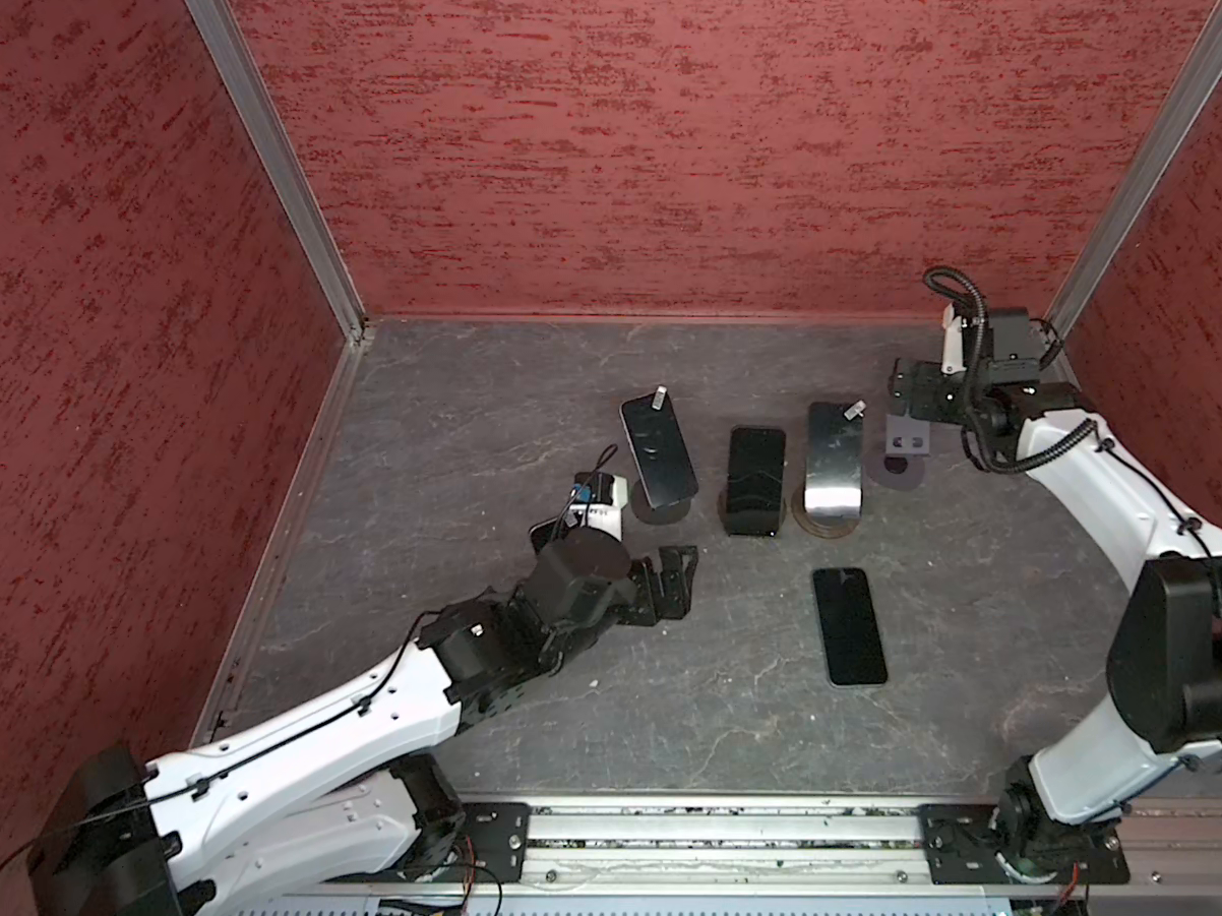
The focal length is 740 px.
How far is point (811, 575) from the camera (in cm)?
94.5
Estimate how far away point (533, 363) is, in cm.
117.6
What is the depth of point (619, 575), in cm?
57.8
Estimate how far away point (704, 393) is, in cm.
114.1
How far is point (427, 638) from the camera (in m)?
0.549
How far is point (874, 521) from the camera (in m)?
1.004
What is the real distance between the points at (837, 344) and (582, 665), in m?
0.648
